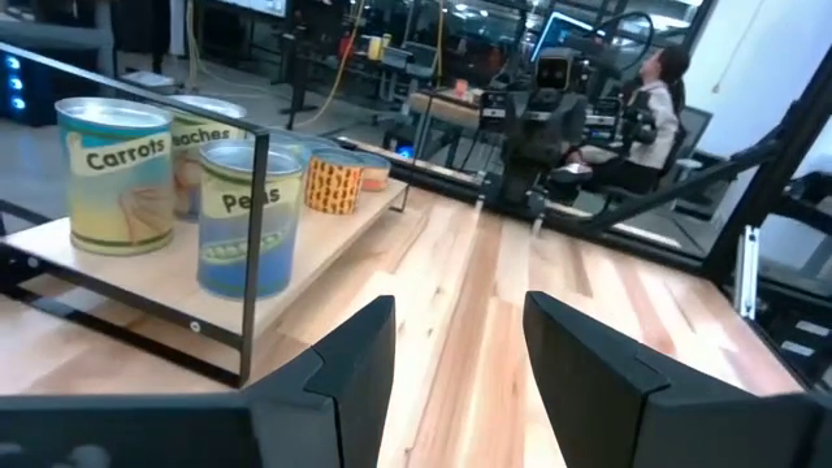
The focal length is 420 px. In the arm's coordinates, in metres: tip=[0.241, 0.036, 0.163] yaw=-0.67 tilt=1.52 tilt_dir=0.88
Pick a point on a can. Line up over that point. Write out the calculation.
Can: pixel (113, 129)
Spot straight below the gripper: below the image
Error right in the image ≈ -0.210 m
Error up in the image ≈ 0.188 m
Image right, in the arm's axes = (cos(yaw), sin(yaw)) = (cos(-0.67), sin(-0.67)) = (0.784, -0.621)
Image up, in the arm's axes = (-sin(yaw), cos(yaw)) = (0.621, 0.784)
Move = error right × image right + error up × image up = -0.210 × (0.784, -0.621) + 0.188 × (0.621, 0.784) = (-0.048, 0.278) m
Goal = tip + move = (0.241, 0.036) + (-0.048, 0.278) = (0.193, 0.314) m
Distance to move = √((-0.048)² + 0.278²) = 0.282 m
Lined up to begin with (within 0.02 m)? 0.282 ≥ 0.02, so no
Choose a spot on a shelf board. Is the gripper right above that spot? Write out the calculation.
Shelf board: pixel (157, 273)
Spot straight below the gripper: below the image
Error right in the image ≈ -0.174 m
Error up in the image ≈ 0.177 m
Image right, in the arm's axes = (cos(yaw), sin(yaw)) = (cos(-0.67), sin(-0.67)) = (0.784, -0.621)
Image up, in the arm's axes = (-sin(yaw), cos(yaw)) = (0.621, 0.784)
Move = error right × image right + error up × image up = -0.174 × (0.784, -0.621) + 0.177 × (0.621, 0.784) = (-0.026, 0.247) m
Goal = tip + move = (0.241, 0.036) + (-0.026, 0.247) = (0.215, 0.283) m
Distance to move = √((-0.026)² + 0.247²) = 0.248 m
Lined up (within 0.02 m)? 0.248 ≥ 0.02, so no
